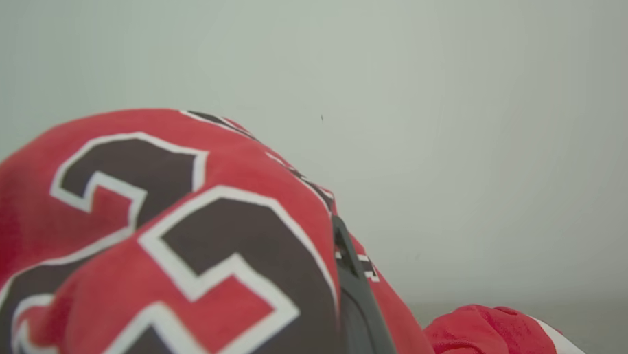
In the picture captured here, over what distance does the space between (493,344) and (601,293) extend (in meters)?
0.520

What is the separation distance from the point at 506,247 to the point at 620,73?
0.319m

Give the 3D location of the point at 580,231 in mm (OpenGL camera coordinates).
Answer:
(465, -95, -561)

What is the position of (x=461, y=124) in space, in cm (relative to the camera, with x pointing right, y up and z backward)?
(23.1, 8.2, -52.9)

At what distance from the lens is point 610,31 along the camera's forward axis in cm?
48.7

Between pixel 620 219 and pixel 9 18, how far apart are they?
1044mm

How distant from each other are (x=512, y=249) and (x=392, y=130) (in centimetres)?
30.5

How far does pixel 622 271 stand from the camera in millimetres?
574

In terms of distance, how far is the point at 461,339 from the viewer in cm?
26.2

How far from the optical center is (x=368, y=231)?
577 mm

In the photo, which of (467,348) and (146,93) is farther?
(146,93)

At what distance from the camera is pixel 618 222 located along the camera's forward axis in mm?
553

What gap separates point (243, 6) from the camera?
0.503m

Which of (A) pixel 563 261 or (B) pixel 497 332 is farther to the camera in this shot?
(A) pixel 563 261

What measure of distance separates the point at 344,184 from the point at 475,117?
23.0 centimetres

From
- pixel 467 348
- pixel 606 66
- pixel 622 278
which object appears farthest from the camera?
pixel 622 278

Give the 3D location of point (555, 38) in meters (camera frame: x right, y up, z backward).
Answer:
(0.356, 0.205, -0.493)

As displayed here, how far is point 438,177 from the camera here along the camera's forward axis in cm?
55.0

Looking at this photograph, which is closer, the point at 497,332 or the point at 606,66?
the point at 497,332

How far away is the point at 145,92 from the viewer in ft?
1.758

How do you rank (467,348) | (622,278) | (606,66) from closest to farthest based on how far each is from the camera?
(467,348)
(606,66)
(622,278)

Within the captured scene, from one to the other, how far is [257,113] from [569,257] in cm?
59.9

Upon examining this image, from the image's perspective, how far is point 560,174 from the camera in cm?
54.0
